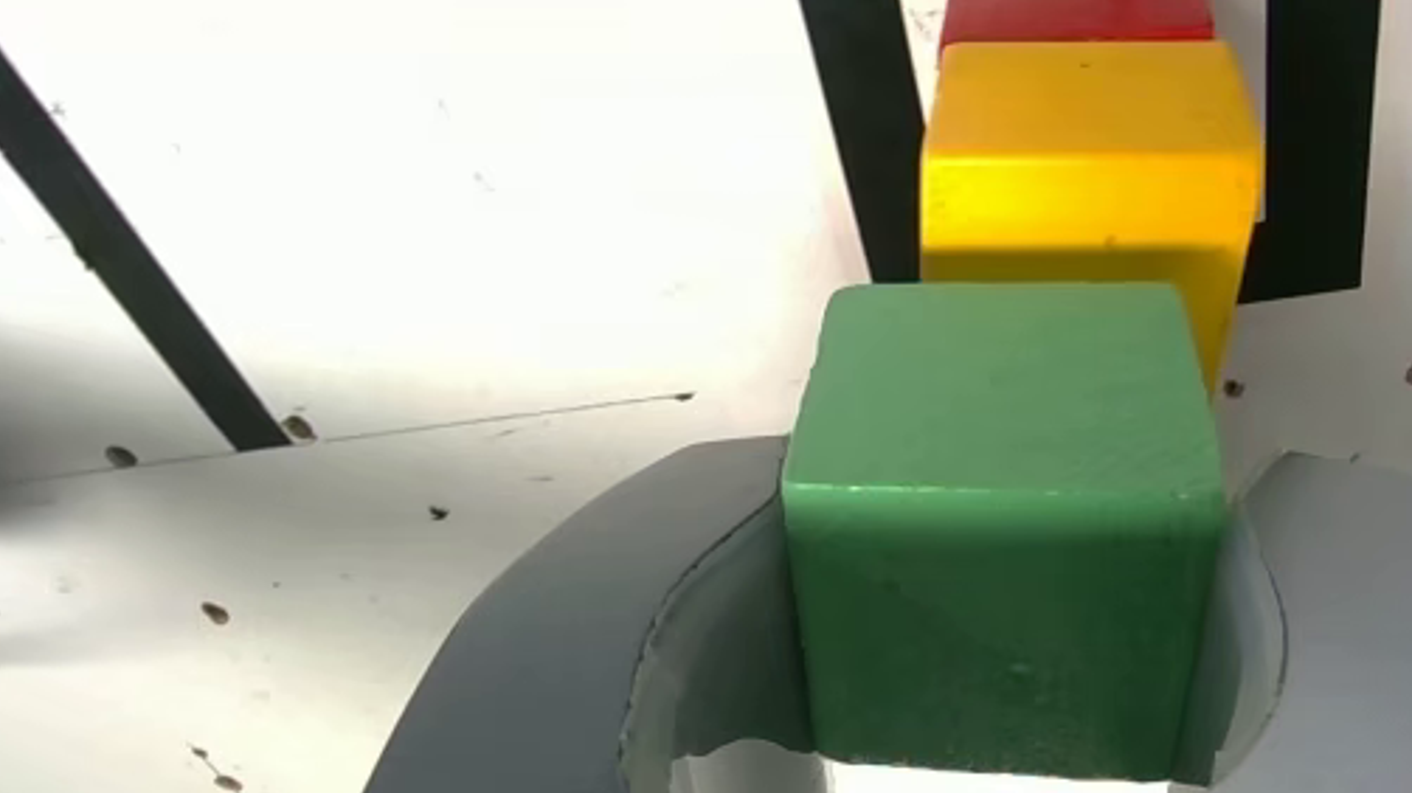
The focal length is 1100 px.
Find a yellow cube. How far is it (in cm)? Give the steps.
Location: (1081, 161)
Edges: (927, 149), (1254, 220)
Apparent size = √((1254 - 927)² + (220 - 149)²) = 335 px
Real size ≈ 3.9 cm
Depth = focal length × real size / apparent size = 1100 × 3.9 / 335 = 12.8 cm
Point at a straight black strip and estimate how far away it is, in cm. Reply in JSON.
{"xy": [164, 330], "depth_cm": 28.0}
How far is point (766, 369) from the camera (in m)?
0.26
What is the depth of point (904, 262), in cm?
23.3
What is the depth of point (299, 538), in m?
0.33
